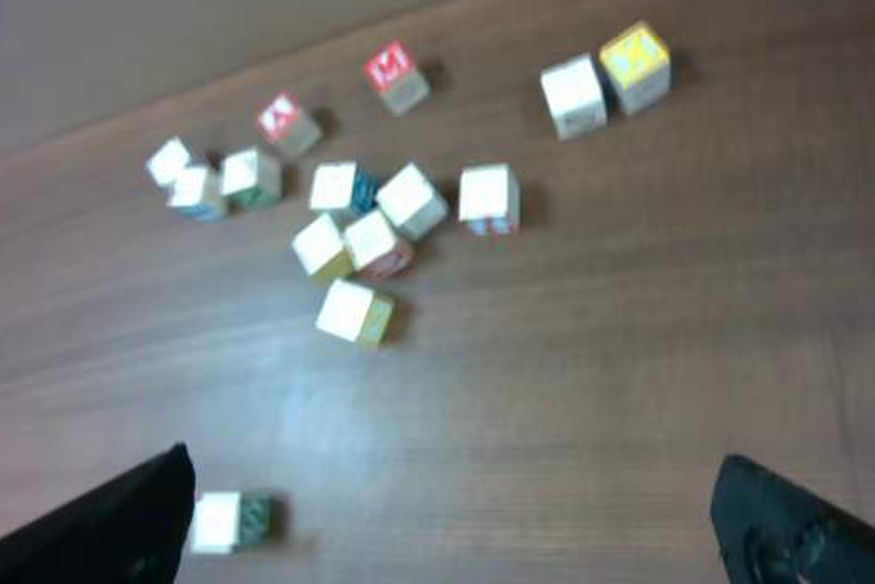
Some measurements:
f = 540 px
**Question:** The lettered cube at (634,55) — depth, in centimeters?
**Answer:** 31.2

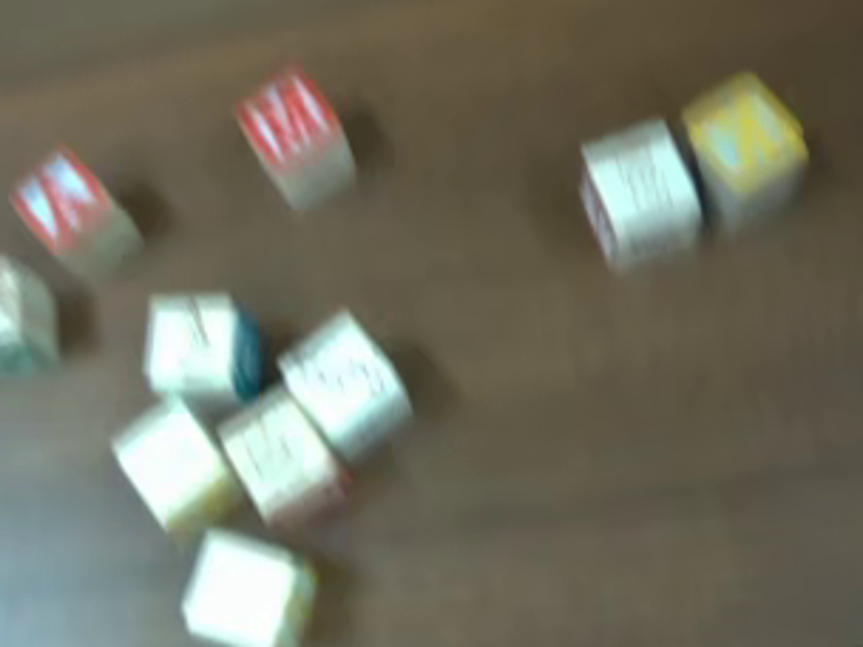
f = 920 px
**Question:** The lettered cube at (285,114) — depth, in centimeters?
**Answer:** 34.8

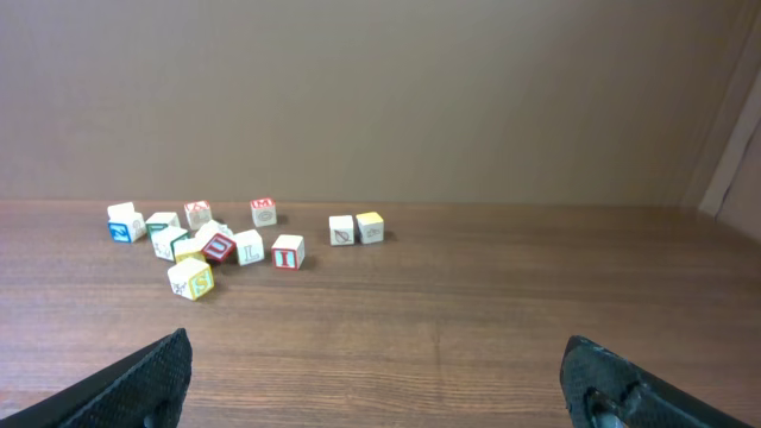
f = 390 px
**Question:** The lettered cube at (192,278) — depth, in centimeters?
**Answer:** 39.3

